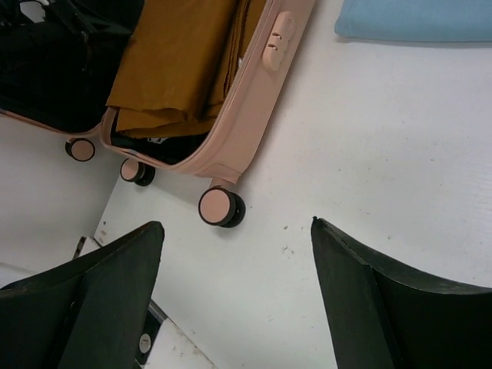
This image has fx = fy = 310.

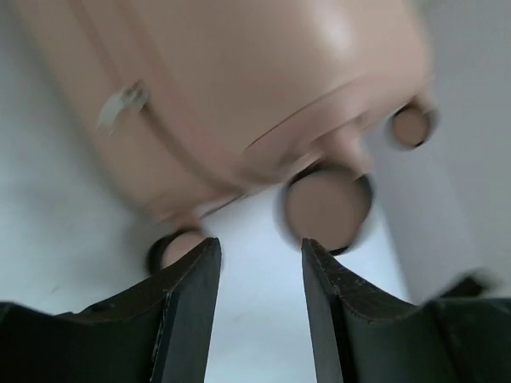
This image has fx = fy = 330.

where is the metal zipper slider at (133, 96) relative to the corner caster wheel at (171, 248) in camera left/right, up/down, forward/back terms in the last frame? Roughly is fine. Left 2 mm, then up 105 mm, then back 73 mm
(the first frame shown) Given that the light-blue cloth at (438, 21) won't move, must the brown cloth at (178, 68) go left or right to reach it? Right
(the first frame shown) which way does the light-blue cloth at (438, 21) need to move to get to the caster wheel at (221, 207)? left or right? Left
